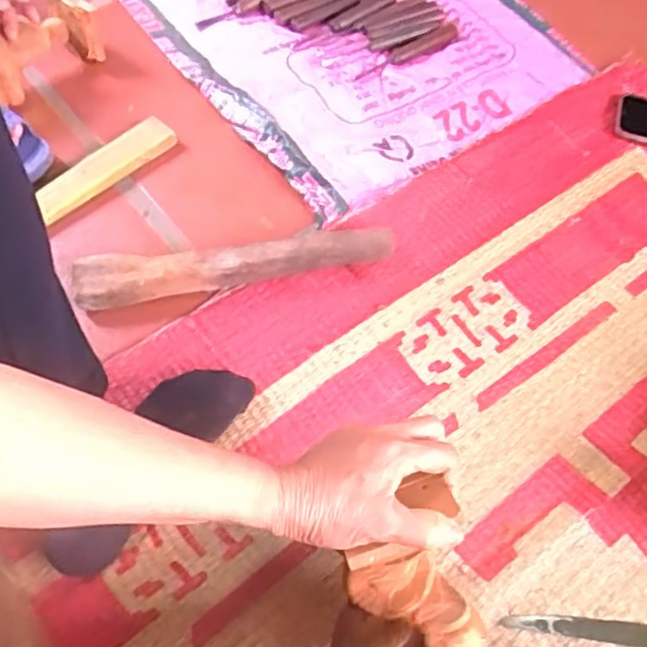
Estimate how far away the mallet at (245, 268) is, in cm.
70.6
